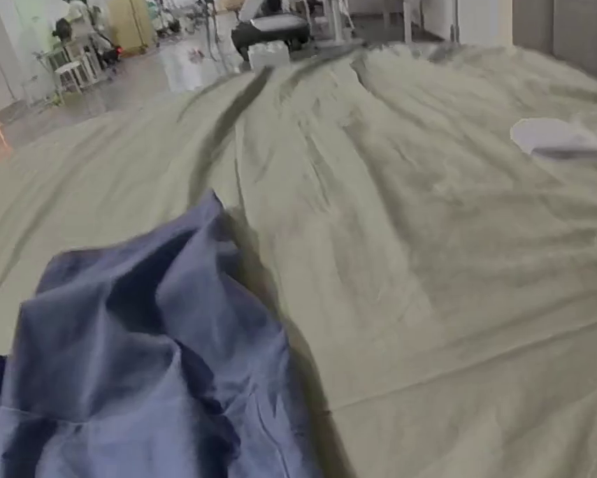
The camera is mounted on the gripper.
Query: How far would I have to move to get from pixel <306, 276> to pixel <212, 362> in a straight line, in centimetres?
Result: 8.8 centimetres
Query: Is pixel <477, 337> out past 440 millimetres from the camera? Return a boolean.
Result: false
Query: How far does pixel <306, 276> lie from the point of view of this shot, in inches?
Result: Looks like 10.1 inches.
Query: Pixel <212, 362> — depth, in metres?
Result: Roughly 0.195 metres.
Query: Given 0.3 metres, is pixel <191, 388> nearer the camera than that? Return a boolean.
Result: true
